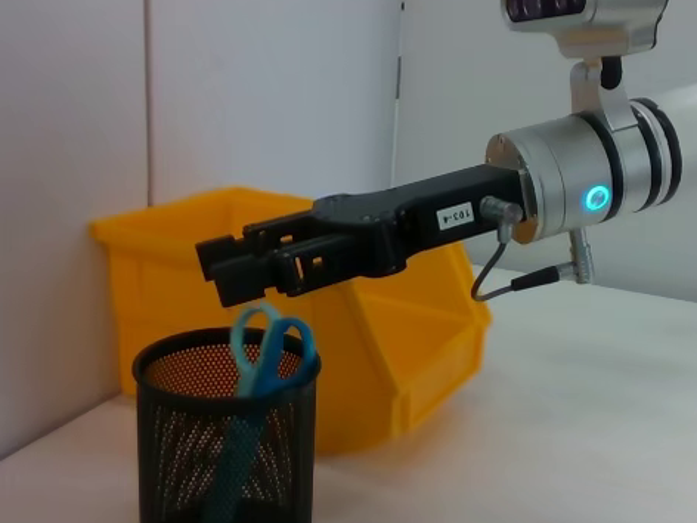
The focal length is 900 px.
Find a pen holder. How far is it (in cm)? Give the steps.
Pixel: (229, 491)
Edge pixels: (138, 459), (313, 453)
Apparent span = sqrt((313 - 138)^2 + (459 - 453)^2) = 175 px
Real span ≈ 7.6 cm
Depth = focal length * real span / apparent span = 900 * 7.6 / 175 = 39.1 cm
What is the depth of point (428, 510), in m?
0.497
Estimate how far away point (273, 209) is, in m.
0.656
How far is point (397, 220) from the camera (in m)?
0.391
